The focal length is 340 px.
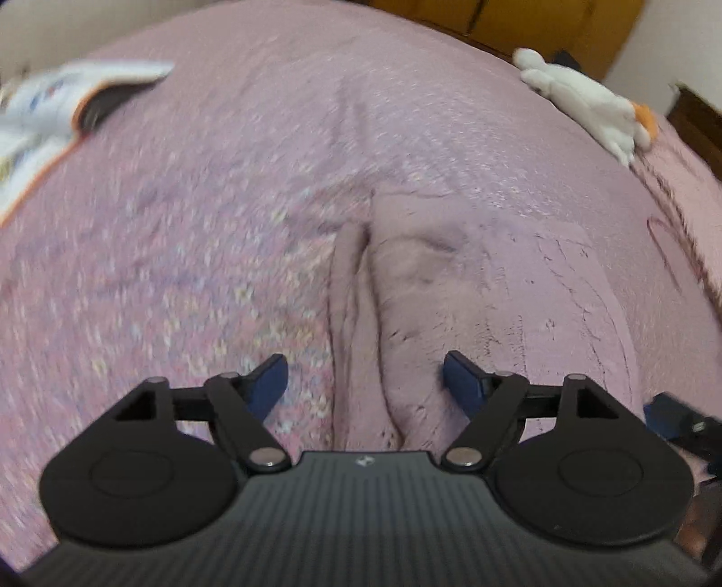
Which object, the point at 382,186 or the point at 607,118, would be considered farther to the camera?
the point at 607,118

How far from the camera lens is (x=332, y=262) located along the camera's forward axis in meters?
0.216

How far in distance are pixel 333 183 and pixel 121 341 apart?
19.3 centimetres

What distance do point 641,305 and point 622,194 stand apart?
0.358m

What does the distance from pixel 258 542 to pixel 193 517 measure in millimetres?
12

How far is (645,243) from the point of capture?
0.437m

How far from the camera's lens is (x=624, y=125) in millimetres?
699

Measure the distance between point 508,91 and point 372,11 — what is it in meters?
0.691

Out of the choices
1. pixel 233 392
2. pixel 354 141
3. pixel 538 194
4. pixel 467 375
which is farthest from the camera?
pixel 538 194

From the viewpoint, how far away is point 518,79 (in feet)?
2.972

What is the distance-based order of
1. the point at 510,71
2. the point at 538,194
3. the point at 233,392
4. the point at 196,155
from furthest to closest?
the point at 510,71 > the point at 538,194 > the point at 196,155 > the point at 233,392

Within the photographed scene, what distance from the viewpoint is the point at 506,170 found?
0.390 meters

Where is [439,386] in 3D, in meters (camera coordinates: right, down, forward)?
(0.033, 0.048, 0.143)

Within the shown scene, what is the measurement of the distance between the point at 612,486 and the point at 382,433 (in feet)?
0.347

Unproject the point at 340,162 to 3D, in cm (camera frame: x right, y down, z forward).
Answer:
(-2.2, -10.4, 28.2)

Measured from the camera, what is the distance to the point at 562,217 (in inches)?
14.45

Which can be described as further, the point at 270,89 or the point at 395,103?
the point at 395,103

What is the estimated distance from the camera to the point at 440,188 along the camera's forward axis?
30.6cm

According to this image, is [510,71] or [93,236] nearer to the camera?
[93,236]

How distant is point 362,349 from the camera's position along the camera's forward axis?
0.545 feet

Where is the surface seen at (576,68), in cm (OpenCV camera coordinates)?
(162.0, -163.2, 181.4)

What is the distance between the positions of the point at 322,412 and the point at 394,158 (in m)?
0.245

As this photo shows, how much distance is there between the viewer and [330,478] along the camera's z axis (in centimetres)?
5.5
